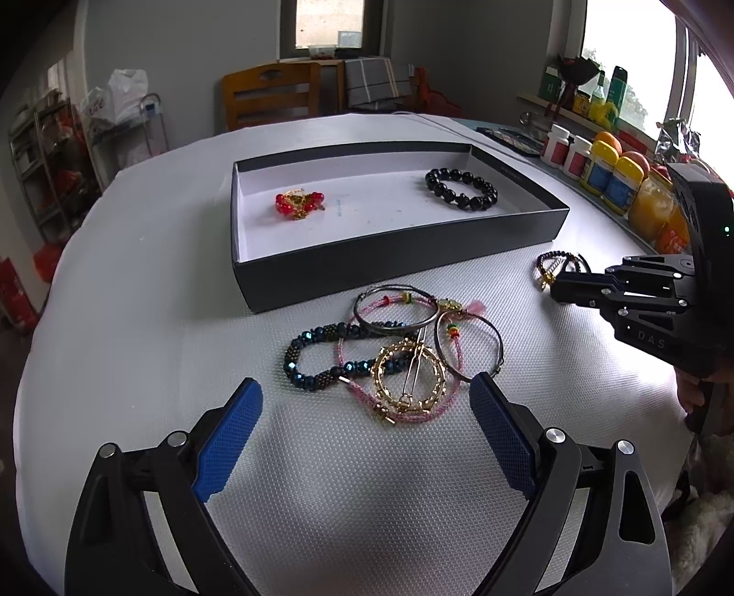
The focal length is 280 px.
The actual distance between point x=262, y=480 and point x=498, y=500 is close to 4.4 inches.
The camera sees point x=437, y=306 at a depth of 6.4 inches.
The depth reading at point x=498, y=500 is 3.9 inches.
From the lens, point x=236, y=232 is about 6.4 inches away.
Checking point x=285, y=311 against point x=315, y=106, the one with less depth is point x=285, y=311.
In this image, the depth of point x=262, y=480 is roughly 4.1 inches.
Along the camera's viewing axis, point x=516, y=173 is 10.5 inches out.
